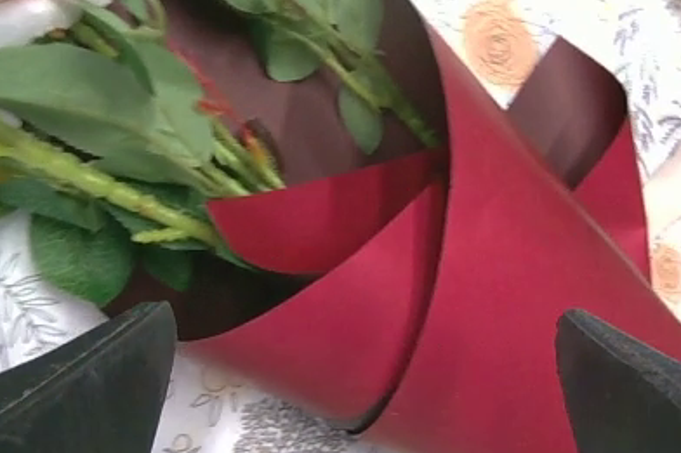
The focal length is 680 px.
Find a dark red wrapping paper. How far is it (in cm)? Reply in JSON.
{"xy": [445, 257], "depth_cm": 20.3}
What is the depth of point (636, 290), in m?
0.26
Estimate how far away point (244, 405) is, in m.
0.24
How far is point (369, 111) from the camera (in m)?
0.27
